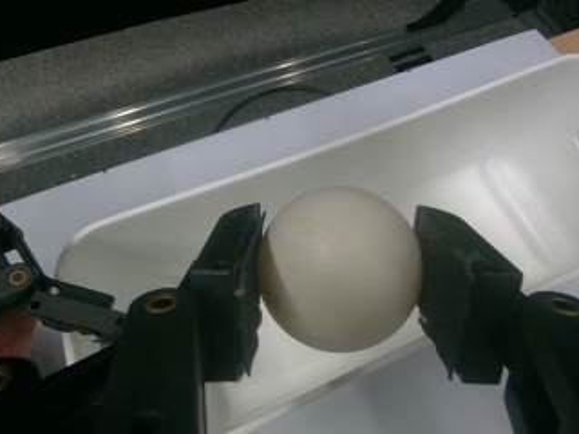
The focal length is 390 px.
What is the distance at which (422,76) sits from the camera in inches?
12.53

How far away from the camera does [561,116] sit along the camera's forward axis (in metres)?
0.222

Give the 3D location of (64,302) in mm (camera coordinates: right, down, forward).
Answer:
(-75, 29, 131)

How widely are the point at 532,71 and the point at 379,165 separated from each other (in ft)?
0.291

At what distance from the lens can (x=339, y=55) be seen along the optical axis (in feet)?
3.866

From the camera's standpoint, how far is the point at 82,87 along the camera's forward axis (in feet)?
3.870

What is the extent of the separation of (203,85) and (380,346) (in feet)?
3.535

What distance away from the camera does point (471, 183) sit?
0.893 feet

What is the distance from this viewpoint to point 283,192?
199 mm

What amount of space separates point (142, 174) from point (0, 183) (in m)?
1.049

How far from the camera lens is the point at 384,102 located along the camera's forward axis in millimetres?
309

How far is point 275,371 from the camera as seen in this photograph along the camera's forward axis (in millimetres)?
227

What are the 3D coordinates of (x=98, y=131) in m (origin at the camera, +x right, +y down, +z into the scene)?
(-0.539, -0.243, 1.118)

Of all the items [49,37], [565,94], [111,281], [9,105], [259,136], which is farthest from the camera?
[9,105]

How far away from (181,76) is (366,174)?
1106 mm

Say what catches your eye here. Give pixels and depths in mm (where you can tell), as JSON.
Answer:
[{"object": "cream ball", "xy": [337, 268]}, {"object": "white bin", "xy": [493, 154], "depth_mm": 270}]

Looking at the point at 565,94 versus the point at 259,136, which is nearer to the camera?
the point at 565,94

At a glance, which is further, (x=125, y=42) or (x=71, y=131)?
(x=125, y=42)
